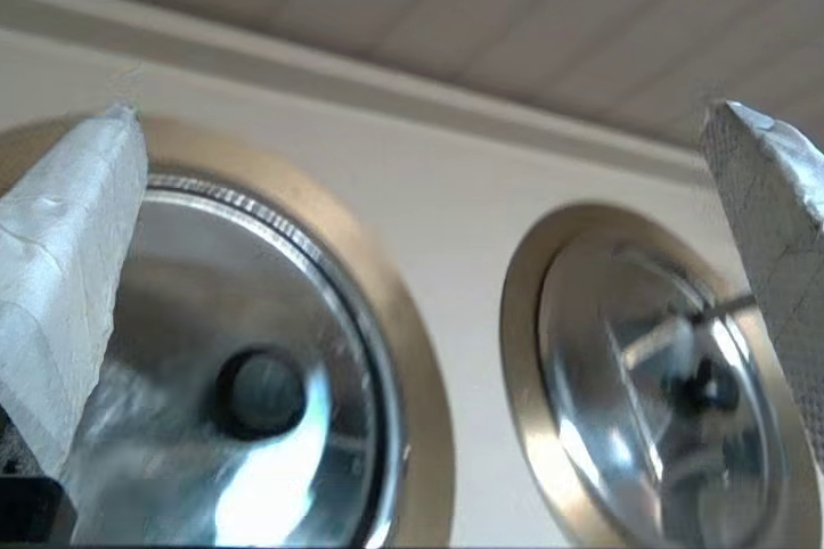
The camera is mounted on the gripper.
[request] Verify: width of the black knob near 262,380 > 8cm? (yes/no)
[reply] no
